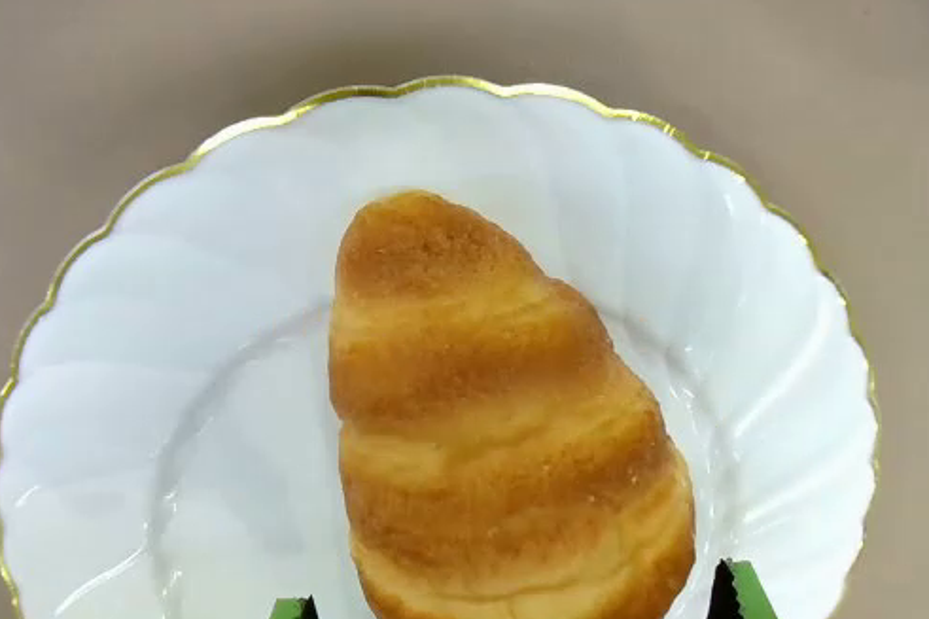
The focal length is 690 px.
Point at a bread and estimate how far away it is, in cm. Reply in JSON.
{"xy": [496, 493], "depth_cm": 11.0}
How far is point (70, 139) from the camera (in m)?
0.118
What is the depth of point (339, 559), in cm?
15.4
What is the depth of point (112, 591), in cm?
15.0
